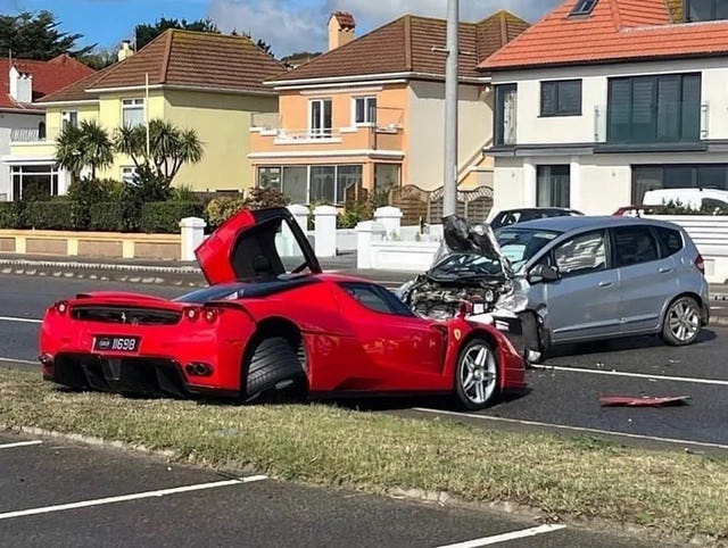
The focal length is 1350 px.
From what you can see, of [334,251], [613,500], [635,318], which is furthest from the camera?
[334,251]

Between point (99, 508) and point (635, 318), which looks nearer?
point (99, 508)

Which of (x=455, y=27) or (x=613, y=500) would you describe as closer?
(x=613, y=500)

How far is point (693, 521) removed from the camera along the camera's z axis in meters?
6.90

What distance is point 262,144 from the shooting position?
54312mm

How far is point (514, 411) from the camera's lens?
12141 mm

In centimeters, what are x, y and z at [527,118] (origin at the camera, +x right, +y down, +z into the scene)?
(554, -527, 4566)

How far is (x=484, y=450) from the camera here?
872 cm

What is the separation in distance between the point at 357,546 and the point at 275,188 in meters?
47.3

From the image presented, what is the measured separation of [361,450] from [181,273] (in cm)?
2500

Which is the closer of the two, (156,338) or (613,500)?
(613,500)

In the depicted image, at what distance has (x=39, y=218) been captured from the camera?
45344 millimetres

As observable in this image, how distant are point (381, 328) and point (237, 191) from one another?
47.0m

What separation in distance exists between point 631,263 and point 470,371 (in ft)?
16.4

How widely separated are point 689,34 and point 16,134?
130 ft

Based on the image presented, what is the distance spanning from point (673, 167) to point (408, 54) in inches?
550

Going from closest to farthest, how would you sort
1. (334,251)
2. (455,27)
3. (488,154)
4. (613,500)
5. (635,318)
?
1. (613,500)
2. (635,318)
3. (455,27)
4. (334,251)
5. (488,154)

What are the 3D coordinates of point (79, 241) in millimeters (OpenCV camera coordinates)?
(-9075, -1033, 42875)

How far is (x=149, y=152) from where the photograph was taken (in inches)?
2060

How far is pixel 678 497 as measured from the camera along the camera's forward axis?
7363 millimetres

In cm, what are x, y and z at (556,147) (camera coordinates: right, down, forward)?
(638, -420, 4453)

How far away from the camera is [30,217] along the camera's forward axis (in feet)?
150

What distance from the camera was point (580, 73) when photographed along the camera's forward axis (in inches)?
1735
